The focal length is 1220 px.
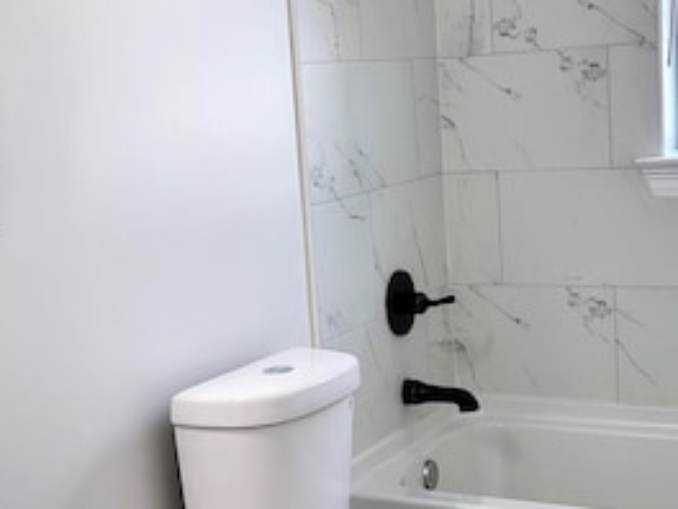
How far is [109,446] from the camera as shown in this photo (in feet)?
7.12

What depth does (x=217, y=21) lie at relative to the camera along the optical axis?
97.8 inches

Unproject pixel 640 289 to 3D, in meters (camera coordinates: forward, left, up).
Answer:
(3.23, -0.80, -0.09)

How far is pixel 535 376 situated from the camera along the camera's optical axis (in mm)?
3409

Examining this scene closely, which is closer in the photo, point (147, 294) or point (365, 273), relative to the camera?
point (147, 294)

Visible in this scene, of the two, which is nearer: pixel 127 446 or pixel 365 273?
pixel 127 446

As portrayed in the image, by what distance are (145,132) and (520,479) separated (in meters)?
1.59

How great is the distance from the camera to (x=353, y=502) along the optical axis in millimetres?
2837

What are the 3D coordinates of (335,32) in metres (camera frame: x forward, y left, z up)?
(2.89, 0.01, 0.52)

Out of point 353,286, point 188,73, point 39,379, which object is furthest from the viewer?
point 353,286

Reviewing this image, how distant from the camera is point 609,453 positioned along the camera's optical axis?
3.22m

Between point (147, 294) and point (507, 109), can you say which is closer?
point (147, 294)

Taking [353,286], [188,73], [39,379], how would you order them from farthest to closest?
[353,286] > [188,73] > [39,379]

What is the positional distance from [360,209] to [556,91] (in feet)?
2.21

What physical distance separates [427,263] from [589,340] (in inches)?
19.1

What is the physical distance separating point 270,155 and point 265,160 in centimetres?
2

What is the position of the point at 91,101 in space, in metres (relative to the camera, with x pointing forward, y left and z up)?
(2.13, 0.43, 0.27)

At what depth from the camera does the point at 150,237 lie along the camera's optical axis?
2.28 metres

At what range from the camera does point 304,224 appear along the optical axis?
2.78m

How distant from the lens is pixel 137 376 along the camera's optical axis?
7.37 feet

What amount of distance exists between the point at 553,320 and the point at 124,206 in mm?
1529

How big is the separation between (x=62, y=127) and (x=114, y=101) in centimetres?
15

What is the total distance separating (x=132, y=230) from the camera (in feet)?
7.34
